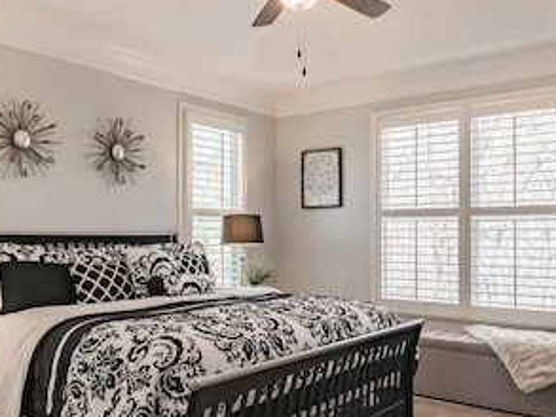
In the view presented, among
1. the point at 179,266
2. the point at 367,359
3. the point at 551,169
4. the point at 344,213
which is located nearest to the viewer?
the point at 367,359

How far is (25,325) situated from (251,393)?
1310mm

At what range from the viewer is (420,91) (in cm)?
571

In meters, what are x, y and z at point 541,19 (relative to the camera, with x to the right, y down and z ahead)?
(1.95, -1.38, 4.60)

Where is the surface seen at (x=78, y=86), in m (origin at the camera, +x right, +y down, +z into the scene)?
(-1.57, -0.95, 4.63)

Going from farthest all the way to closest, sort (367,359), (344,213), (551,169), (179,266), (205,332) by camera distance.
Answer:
(344,213), (551,169), (179,266), (367,359), (205,332)

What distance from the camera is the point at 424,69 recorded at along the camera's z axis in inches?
220

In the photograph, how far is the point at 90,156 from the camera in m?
4.68

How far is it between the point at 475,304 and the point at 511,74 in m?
2.00

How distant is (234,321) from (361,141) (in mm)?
3529

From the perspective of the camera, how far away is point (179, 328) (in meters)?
2.65

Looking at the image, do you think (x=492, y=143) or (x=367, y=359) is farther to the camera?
(x=492, y=143)

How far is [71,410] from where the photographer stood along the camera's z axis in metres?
2.52

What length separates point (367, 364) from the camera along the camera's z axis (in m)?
3.45

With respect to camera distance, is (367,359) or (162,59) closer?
(367,359)

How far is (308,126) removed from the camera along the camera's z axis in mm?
6478

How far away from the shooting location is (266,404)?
2665 mm

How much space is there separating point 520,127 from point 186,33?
2.91 m

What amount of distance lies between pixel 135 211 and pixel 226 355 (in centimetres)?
275

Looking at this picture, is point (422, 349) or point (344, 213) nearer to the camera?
point (422, 349)

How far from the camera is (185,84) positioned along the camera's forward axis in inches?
219

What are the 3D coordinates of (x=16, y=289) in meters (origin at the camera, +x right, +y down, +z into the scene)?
(-1.52, 0.47, 3.28)

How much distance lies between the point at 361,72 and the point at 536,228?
6.95 feet
